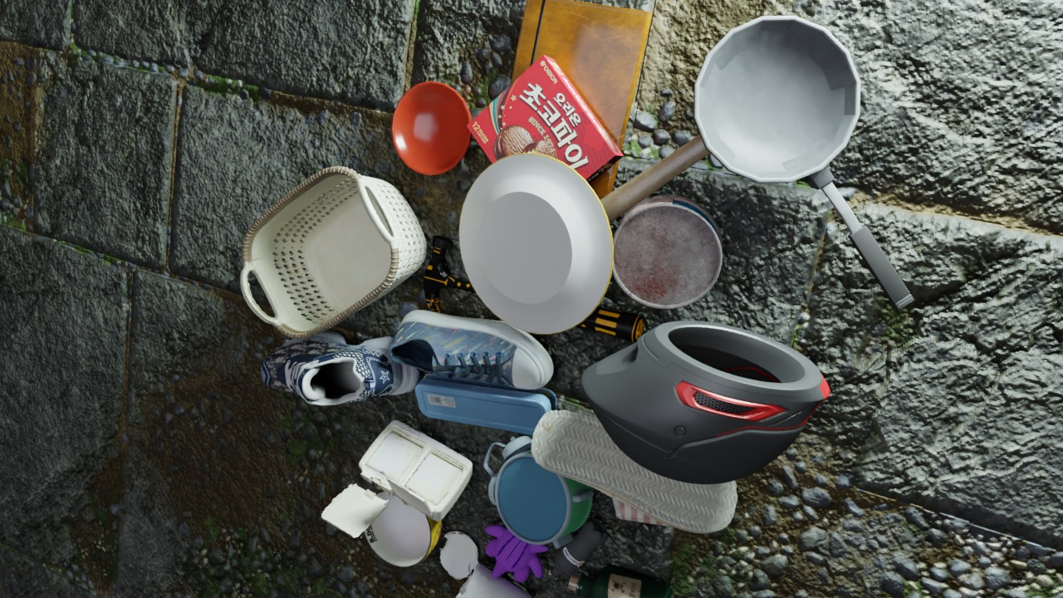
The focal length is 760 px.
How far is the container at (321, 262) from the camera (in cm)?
105.5
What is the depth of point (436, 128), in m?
1.010
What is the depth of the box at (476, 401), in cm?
106.9
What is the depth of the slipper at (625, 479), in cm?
96.2
